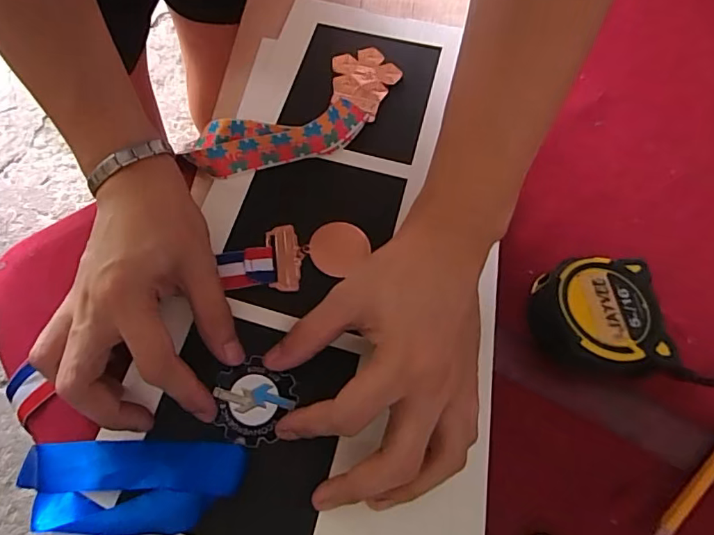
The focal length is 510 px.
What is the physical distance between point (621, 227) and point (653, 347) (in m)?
0.103

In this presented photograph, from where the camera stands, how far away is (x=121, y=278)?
24.2 cm

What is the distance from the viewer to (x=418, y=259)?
0.270 metres

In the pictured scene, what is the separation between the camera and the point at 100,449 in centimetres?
26.9

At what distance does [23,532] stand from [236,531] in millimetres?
864

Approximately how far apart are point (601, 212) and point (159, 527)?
34.4 centimetres

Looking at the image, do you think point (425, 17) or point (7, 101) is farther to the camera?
point (7, 101)

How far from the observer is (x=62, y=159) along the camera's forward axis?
1165 millimetres

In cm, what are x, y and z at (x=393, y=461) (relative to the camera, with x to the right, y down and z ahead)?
(1.6, 9.2, 24.8)

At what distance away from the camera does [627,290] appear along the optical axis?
12.34 inches

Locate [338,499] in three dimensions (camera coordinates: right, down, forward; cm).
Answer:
(-1.1, 11.6, 25.9)

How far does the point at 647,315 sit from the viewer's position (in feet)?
1.011

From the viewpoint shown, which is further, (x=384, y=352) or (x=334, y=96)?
(x=334, y=96)

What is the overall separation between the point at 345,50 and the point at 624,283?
25.7cm

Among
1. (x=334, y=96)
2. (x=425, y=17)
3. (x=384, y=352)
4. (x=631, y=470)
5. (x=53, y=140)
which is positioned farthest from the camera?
(x=53, y=140)

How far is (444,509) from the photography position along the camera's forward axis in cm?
27.9

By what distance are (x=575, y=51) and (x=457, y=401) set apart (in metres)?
0.189

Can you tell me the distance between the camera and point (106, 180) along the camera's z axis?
271mm

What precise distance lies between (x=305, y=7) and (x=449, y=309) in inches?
11.62

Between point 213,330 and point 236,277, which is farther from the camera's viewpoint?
point 236,277

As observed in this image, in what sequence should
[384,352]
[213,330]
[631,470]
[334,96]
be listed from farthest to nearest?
1. [334,96]
2. [631,470]
3. [213,330]
4. [384,352]

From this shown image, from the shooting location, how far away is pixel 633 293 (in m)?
0.313

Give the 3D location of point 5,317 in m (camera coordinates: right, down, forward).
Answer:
(-0.223, 0.032, 0.296)
